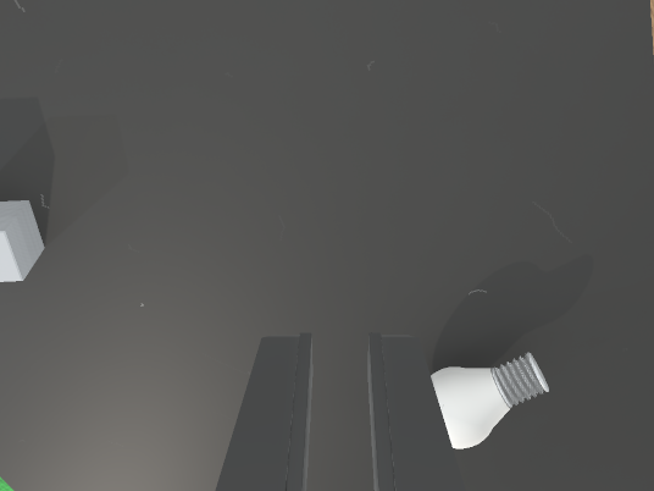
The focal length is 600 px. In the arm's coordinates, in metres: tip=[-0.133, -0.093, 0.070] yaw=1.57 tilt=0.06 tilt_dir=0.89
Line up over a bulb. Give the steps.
Bulb: pixel (483, 396)
Going straight down, the gripper lands at: (324, 123)
Offset right in the image ≈ 0.060 m
Offset up in the image ≈ -0.106 m
Image right, in the arm's axes = (cos(yaw), sin(yaw)) = (cos(1.57), sin(1.57)) = (0.001, 1.000)
Image up, in the arm's axes = (-sin(yaw), cos(yaw)) = (-1.000, 0.001)
Move = offset right × image right + offset up × image up = 0.060 × (0.001, 1.000) + (-0.106) × (-1.000, 0.001) = (0.106, 0.060) m
Goal = tip + move = (-0.133, -0.093) + (0.106, 0.060) = (-0.027, -0.033) m
Length of the move = √(0.106² + 0.060²) = 0.122 m
Lined up already (within 0.02 m)? 0.122 ≥ 0.02, so no
